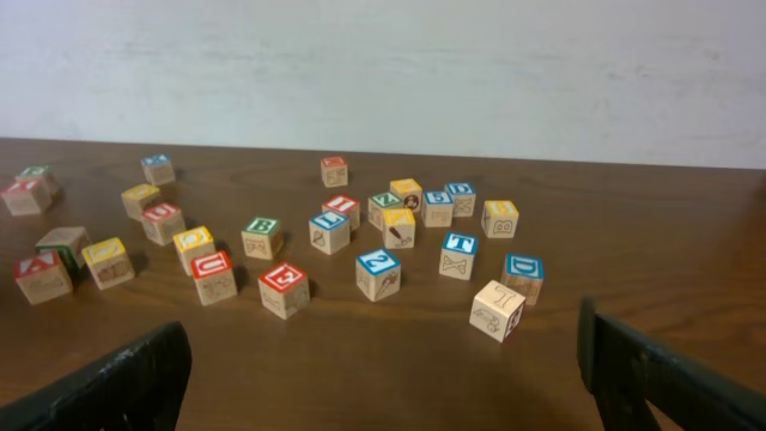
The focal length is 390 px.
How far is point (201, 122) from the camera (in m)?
0.616
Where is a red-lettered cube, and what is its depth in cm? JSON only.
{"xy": [283, 283], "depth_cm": 31.3}
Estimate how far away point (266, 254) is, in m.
0.383
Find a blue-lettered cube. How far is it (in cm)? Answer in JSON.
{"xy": [378, 267], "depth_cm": 33.1}
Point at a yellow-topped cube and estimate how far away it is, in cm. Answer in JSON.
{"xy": [195, 246], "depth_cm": 35.3}
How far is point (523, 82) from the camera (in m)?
0.555
